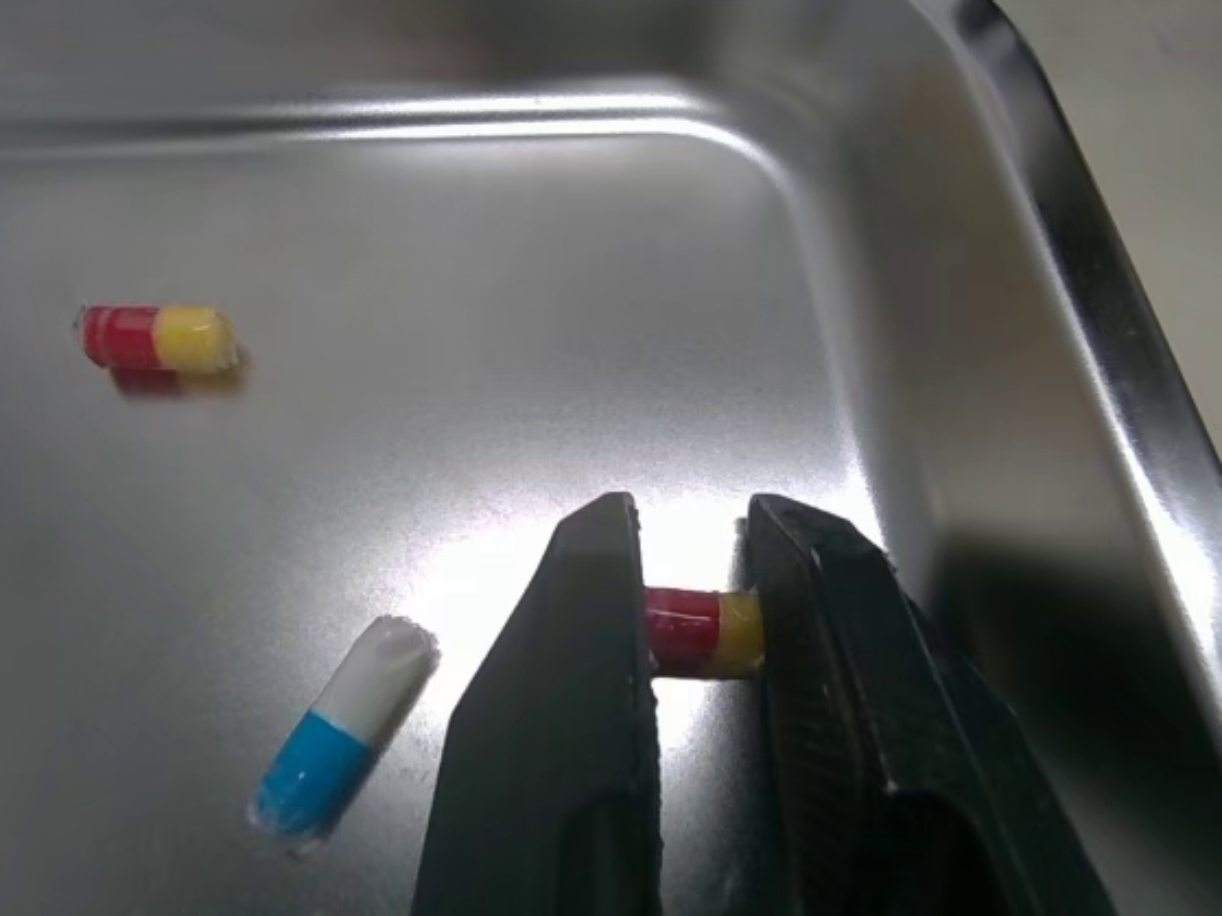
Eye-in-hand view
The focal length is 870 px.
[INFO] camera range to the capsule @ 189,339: 11 centimeters
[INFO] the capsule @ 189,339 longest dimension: 2 centimeters
